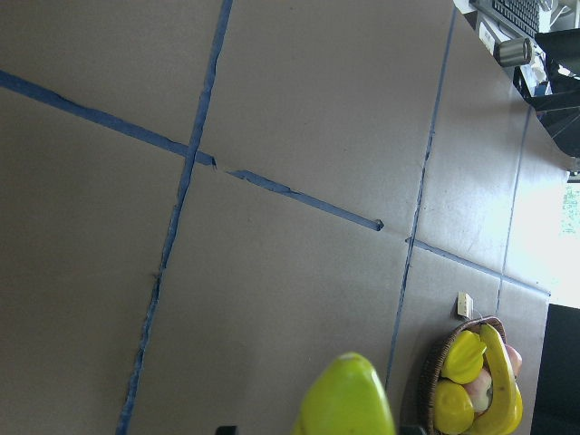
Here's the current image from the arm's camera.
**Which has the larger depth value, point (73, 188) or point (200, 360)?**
Point (200, 360) is further.

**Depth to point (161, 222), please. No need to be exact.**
The depth is 353 mm.

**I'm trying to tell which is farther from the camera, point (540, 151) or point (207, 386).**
Point (540, 151) lies farther out.

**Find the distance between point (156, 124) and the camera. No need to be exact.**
Roughly 345 mm from the viewpoint.

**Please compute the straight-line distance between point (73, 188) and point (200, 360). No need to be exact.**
It's about 189 mm.

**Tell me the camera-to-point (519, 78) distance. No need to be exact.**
1096 mm, roughly.

